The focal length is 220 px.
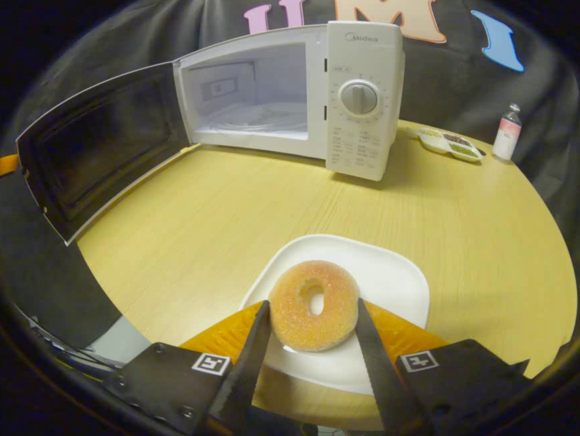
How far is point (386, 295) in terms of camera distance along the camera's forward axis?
0.160 m

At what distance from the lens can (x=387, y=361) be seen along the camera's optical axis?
6.5 centimetres

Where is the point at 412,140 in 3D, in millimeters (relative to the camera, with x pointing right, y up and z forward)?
(287, 209, 414)

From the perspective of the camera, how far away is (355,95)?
7.44 inches

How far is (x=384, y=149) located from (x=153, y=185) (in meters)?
0.402

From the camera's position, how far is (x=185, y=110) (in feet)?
1.202

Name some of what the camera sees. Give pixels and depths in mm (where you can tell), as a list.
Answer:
- white plate [396,285]: 167 mm
- worktop [284,198]: 281 mm
- small divided dish [450,143]: 382 mm
- microwave [360,98]: 189 mm
- doughnut [314,313]
- small bottle [507,132]

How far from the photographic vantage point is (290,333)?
0.120m

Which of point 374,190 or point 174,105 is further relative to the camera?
point 174,105

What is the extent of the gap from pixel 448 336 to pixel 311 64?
375 millimetres

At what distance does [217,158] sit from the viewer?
1.291ft

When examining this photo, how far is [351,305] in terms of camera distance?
0.436 ft

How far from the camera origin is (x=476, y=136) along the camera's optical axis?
0.438 metres

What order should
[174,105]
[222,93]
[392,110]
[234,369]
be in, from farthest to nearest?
[222,93], [174,105], [392,110], [234,369]

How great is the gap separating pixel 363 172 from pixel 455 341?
0.254 meters

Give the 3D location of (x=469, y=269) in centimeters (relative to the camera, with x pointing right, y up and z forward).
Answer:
(19.3, -6.6, 16.5)

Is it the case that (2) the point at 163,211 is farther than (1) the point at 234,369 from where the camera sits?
Yes

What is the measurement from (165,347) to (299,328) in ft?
0.276
